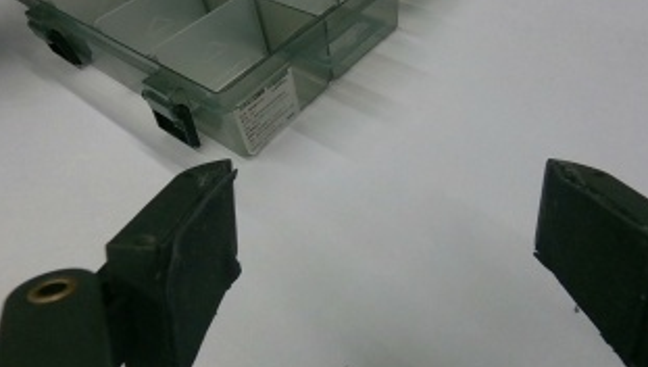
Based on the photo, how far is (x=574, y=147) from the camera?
0.190 m

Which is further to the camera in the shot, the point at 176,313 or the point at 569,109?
the point at 569,109

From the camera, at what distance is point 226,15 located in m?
0.221

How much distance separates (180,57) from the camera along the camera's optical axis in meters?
0.212

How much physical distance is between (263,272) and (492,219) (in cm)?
9.1

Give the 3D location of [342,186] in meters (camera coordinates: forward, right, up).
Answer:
(0.194, 0.008, -0.001)

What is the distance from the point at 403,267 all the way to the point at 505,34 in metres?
0.155

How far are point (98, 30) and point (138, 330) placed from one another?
19.6 centimetres

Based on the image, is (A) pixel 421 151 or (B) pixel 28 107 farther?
(B) pixel 28 107

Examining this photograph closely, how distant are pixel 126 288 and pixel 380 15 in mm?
207

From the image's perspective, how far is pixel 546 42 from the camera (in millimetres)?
235

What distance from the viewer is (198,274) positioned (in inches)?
3.16

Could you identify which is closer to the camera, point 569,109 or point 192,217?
point 192,217

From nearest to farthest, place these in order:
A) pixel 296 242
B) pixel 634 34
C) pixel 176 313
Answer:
pixel 176 313 → pixel 296 242 → pixel 634 34

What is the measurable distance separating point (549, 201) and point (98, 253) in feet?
0.565

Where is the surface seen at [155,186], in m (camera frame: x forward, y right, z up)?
(0.209, -0.076, -0.001)

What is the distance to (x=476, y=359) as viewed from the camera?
0.477 feet

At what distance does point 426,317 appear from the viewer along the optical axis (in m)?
0.156

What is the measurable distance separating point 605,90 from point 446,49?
8.2cm

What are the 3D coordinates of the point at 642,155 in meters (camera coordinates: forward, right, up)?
(0.183, 0.135, 0.012)

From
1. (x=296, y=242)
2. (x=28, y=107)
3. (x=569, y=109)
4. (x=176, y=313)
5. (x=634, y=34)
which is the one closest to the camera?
(x=176, y=313)

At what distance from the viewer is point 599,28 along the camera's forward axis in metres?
0.237

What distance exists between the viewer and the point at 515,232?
0.559 feet
